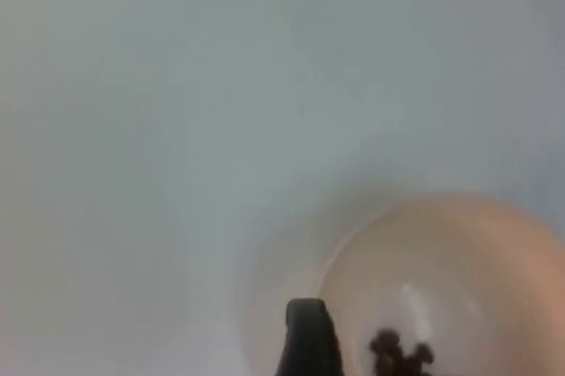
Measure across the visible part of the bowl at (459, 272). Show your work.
Actual size ≈ 10.0 cm
Edges: (442, 198), (442, 375)
Apparent size = 375 − 198 = 177 px
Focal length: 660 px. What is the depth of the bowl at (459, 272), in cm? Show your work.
Depth = focal length × actual size ÷ apparent size = 660 × 10.0 ÷ 177 = 37.3 cm
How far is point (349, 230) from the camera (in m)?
0.384
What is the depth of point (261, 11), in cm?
41.4
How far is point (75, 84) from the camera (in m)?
0.398
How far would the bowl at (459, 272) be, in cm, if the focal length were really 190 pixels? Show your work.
Depth = focal length × actual size ÷ apparent size = 190 × 10.0 ÷ 177 = 10.7 cm
